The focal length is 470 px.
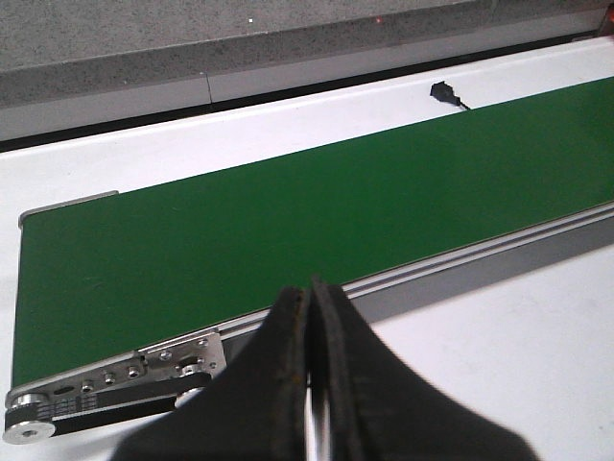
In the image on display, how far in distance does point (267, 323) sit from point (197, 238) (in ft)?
0.920

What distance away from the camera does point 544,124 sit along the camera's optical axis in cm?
45.7

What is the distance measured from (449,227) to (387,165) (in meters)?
0.083

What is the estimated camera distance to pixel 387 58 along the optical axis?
2.021ft

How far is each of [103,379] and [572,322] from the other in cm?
35.9

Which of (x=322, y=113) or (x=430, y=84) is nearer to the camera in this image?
(x=322, y=113)

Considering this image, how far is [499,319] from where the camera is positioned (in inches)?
15.45

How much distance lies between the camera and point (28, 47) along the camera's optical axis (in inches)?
20.00

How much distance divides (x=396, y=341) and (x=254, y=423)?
0.337 meters

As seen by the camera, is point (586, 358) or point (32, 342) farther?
point (586, 358)

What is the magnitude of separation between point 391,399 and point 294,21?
1.764 feet

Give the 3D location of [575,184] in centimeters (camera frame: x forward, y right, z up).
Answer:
(40.0, 22.6, 2.1)

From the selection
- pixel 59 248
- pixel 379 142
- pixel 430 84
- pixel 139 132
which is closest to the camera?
pixel 59 248

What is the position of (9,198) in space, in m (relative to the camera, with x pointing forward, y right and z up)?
(0.491, -0.309, 0.011)

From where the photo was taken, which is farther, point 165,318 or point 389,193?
point 389,193

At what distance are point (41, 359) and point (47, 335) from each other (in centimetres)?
1.7

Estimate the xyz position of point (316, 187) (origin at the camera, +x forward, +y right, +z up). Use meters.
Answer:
(0.403, 0.007, 0.018)

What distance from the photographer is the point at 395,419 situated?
0.063m

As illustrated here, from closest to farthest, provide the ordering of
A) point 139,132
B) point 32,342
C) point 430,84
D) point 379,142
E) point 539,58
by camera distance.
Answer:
point 32,342 → point 379,142 → point 139,132 → point 430,84 → point 539,58

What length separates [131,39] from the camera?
0.518 m

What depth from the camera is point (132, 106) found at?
1.820 feet

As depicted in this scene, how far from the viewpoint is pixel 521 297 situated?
0.407 meters

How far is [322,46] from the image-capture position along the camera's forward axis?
1.868ft
